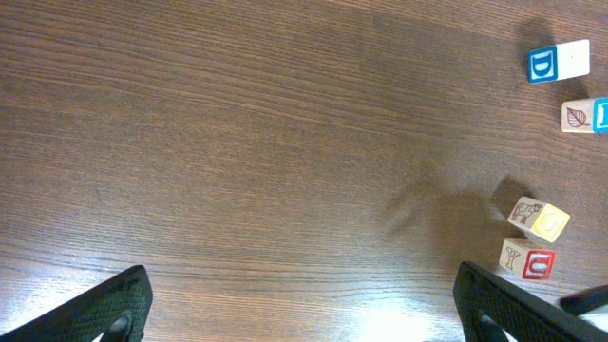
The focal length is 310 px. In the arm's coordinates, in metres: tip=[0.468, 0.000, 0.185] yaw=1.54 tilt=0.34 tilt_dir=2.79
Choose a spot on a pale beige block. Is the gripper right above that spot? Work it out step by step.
Pale beige block: pixel (577, 109)
Going straight down, the gripper lands at: (280, 180)
Error right in the image ~ 0.280 m
Error up in the image ~ 0.071 m
Image right, in the arm's axes = (cos(yaw), sin(yaw)) = (cos(1.54), sin(1.54)) = (0.031, 1.000)
Image up, in the arm's axes = (-sin(yaw), cos(yaw)) = (-1.000, 0.031)
Move = error right * image right + error up * image up = 0.280 * (0.031, 1.000) + 0.071 * (-1.000, 0.031) = (-0.062, 0.282) m
Target = tip + move = (0.468, 0.000) + (-0.062, 0.282) = (0.406, 0.282) m
Length of the move = sqrt((-0.062)**2 + 0.282**2) = 0.289 m
Lined up (within 0.02 m)? 0.289 >= 0.02, so no
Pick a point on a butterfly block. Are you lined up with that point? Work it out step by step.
Butterfly block: pixel (537, 218)
Going straight down, the gripper lands at: (280, 180)
Error right in the image ~ 0.241 m
Error up in the image ~ -0.033 m
Image right, in the arm's axes = (cos(yaw), sin(yaw)) = (cos(1.54), sin(1.54)) = (0.031, 1.000)
Image up, in the arm's axes = (-sin(yaw), cos(yaw)) = (-1.000, 0.031)
Move = error right * image right + error up * image up = 0.241 * (0.031, 1.000) + (-0.033) * (-1.000, 0.031) = (0.040, 0.240) m
Target = tip + move = (0.468, 0.000) + (0.040, 0.240) = (0.508, 0.240) m
Length of the move = sqrt(0.040**2 + 0.240**2) = 0.243 m
Lined up (within 0.02 m)? 0.243 >= 0.02, so no
